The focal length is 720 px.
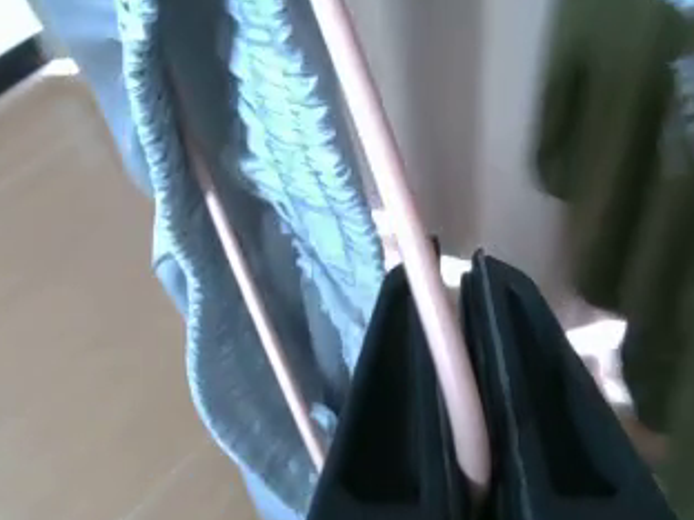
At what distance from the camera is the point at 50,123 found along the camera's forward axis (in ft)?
5.757

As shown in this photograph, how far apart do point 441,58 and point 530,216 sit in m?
0.259

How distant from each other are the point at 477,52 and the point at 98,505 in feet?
2.927

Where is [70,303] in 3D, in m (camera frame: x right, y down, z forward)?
(-0.530, 0.086, 1.427)

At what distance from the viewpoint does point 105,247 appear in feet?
4.920

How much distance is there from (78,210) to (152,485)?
672 millimetres

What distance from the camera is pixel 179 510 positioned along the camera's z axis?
1.128m

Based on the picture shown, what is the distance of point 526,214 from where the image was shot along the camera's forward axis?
1000 millimetres

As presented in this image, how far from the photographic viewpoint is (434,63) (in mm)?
896

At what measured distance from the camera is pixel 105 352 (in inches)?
52.79

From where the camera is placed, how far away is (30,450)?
124.0 centimetres

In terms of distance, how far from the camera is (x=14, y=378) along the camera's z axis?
134.0 centimetres

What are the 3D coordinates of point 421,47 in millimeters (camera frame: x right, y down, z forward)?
(93, -260, 899)

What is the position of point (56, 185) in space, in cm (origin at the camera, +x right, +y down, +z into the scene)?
(-62.9, -16.0, 163.6)

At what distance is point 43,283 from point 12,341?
13.5 centimetres

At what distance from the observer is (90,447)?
1.224m
